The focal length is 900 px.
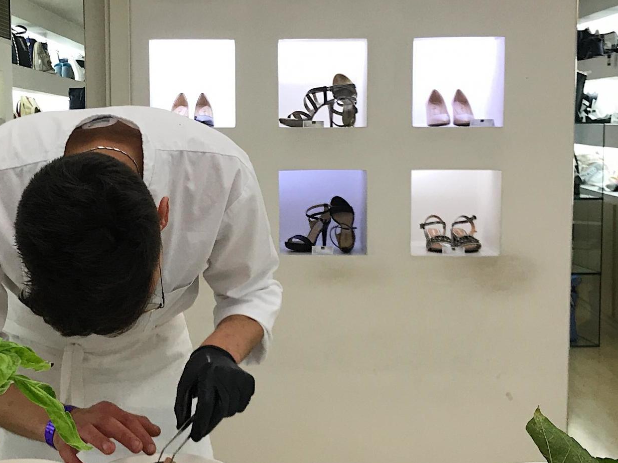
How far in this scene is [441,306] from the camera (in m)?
3.29

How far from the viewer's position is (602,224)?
3.40 metres

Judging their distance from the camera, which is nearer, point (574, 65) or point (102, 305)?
point (102, 305)

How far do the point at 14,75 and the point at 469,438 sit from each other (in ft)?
7.06

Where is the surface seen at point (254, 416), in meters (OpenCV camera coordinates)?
(-0.20, 0.68, 3.27)

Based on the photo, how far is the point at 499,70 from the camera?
10.8 feet

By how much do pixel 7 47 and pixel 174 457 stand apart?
2.36 m

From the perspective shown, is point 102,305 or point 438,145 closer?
point 102,305

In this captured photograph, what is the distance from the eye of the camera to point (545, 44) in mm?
3254

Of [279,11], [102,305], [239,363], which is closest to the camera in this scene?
[102,305]

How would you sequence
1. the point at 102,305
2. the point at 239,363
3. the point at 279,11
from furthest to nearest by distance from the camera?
the point at 279,11 → the point at 239,363 → the point at 102,305

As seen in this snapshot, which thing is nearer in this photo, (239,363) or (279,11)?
(239,363)

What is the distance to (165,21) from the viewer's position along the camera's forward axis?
3.15 metres

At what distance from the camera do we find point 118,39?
3148 mm

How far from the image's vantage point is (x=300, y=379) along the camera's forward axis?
3267mm

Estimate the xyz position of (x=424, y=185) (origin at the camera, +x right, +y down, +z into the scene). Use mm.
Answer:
(428, -171, 3419)

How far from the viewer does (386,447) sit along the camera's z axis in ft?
10.9

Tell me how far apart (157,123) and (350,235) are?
1.52m

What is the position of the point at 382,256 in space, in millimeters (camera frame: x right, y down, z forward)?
(259, 91, 3261)

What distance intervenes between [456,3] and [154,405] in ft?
6.30

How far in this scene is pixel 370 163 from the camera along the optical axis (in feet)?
10.6

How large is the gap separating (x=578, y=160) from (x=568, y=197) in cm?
15

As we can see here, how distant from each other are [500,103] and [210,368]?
205 cm
